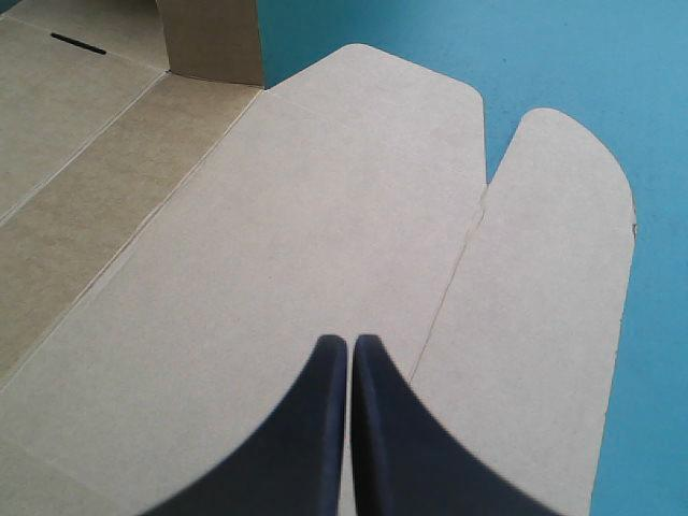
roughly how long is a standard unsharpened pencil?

about 19 cm

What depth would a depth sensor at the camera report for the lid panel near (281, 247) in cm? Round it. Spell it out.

thirty-four centimetres

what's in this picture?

an unfolded piece of brown cardboard with rounded flaps lies on a blue surface, with dark gripper fingers at the bottom edge.

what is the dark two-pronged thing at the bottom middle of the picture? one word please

gripper

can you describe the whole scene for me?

a brown cardboard box or sheet is opened out on a plain blue surface, with crease lines between its panels and a small dark slot near the top left. two of its flaps have rounded corners and reach toward the upper right. the dark, pointed fingers of a gripper poke in from the bottom.

